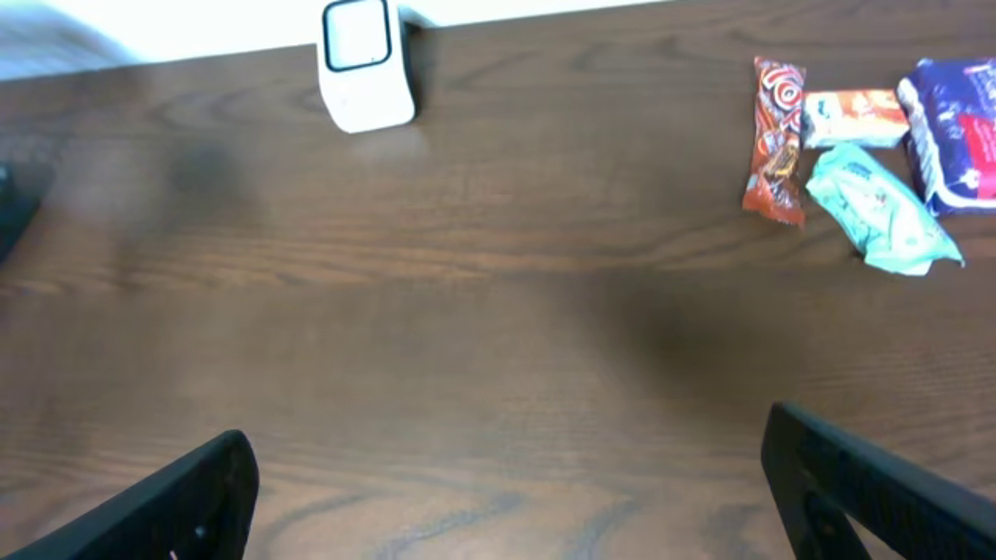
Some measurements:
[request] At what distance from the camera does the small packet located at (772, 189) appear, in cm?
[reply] I'd estimate 41.1 cm.
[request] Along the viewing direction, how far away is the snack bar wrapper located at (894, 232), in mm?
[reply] 366 mm from the camera.
